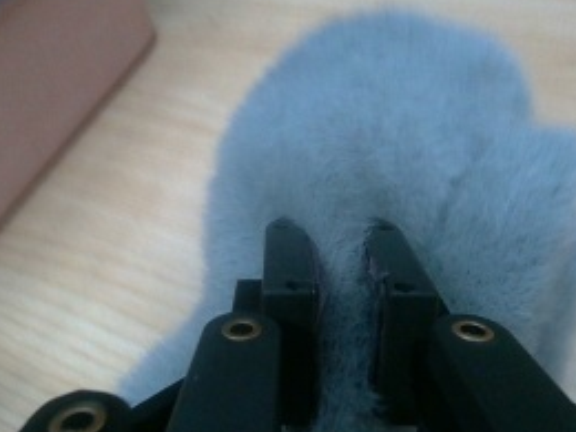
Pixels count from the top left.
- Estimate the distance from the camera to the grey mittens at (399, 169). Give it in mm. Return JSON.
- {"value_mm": 109}
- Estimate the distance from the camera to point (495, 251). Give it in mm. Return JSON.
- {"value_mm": 108}
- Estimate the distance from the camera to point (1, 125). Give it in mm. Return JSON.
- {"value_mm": 206}
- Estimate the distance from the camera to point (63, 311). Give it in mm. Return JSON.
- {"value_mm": 188}
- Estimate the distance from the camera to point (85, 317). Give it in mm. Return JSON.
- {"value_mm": 185}
